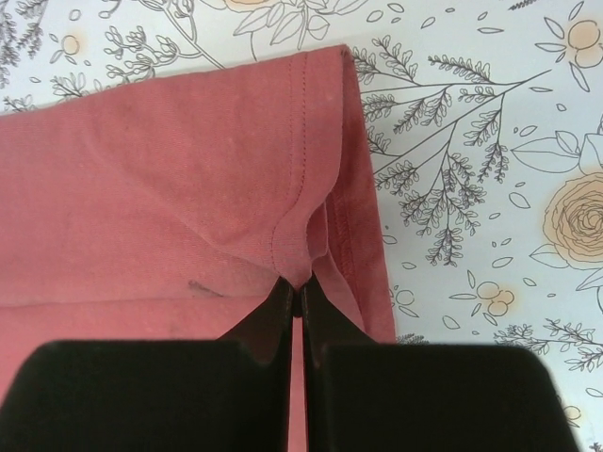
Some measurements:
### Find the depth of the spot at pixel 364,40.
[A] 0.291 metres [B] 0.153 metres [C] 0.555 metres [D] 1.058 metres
[B] 0.153 metres

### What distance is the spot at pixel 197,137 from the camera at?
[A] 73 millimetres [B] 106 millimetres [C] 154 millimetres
[C] 154 millimetres

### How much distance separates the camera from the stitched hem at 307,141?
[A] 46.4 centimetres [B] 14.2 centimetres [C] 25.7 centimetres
[B] 14.2 centimetres

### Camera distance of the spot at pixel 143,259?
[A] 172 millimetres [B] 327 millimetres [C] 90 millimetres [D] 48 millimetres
[A] 172 millimetres

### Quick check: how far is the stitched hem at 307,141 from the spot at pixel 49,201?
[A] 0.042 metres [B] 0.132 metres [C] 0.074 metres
[B] 0.132 metres

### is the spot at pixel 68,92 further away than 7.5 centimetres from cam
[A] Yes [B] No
[A] Yes

